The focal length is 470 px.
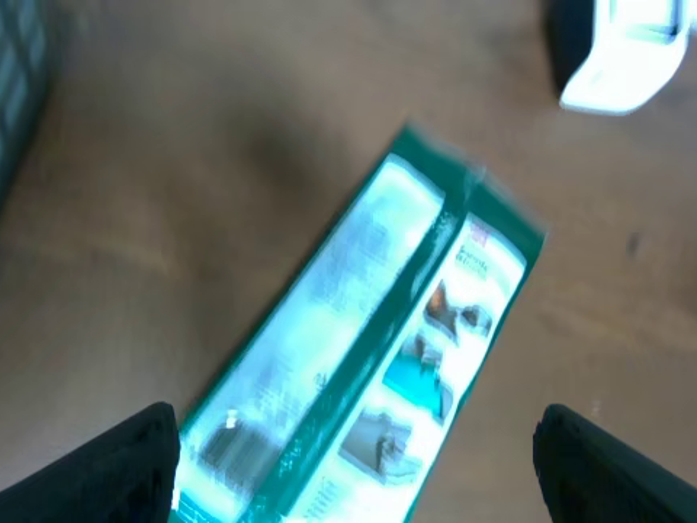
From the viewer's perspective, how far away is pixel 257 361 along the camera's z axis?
10.86 inches

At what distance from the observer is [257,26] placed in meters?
0.355

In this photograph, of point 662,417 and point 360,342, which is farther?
point 662,417

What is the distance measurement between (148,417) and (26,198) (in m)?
0.250

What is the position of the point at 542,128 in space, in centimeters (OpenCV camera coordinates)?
(16.7, -11.5, 40.4)

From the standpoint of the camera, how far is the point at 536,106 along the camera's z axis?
409 mm

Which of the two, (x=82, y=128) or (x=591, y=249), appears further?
(x=591, y=249)

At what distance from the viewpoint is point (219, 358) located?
0.282m

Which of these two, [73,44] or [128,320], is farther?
[73,44]

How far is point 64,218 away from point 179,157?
0.078m

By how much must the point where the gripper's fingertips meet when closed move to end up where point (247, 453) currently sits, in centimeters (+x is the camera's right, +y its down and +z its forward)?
(-5.5, 7.2, 16.3)

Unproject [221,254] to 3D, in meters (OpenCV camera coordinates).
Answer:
(-0.080, -0.004, 0.300)

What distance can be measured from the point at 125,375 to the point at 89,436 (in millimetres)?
35

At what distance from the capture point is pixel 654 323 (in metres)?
0.379

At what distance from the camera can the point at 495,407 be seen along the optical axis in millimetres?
321

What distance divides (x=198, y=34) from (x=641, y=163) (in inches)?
15.45

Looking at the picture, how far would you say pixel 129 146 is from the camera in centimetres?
30.3

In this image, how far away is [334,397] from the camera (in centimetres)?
27.7

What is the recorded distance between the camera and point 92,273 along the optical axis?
27.6 cm

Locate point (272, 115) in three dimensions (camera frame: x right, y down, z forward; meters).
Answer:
(-0.054, -0.104, 0.337)

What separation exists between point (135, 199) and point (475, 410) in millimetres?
260

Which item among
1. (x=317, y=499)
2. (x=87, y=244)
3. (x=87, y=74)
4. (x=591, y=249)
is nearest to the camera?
(x=317, y=499)

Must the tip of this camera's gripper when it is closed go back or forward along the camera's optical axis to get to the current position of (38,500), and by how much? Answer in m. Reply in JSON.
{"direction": "back", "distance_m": 0.034}

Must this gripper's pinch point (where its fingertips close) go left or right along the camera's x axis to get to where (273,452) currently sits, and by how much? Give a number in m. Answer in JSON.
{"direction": "left", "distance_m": 0.041}

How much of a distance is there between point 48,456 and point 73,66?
9.43 inches

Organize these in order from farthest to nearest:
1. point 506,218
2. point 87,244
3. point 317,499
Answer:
point 506,218 → point 87,244 → point 317,499

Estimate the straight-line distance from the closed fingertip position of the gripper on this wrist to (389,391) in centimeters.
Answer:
19.6
